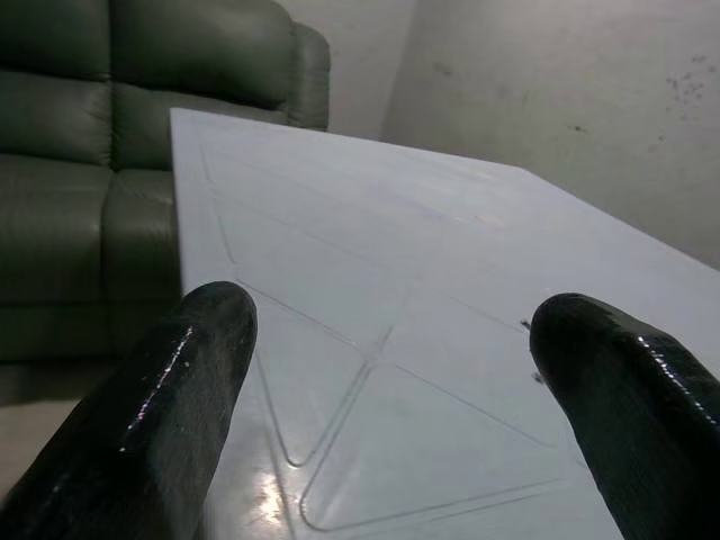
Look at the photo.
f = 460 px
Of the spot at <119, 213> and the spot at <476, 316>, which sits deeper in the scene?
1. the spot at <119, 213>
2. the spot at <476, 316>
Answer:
1. the spot at <119, 213>
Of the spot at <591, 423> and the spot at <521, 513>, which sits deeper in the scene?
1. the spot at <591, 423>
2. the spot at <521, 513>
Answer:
2. the spot at <521, 513>
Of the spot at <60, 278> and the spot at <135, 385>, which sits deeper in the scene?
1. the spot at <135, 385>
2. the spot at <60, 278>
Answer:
2. the spot at <60, 278>
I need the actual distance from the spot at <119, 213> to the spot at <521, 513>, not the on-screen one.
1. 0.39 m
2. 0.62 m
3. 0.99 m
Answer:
3. 0.99 m
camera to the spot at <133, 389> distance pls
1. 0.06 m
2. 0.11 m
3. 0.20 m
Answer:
1. 0.06 m
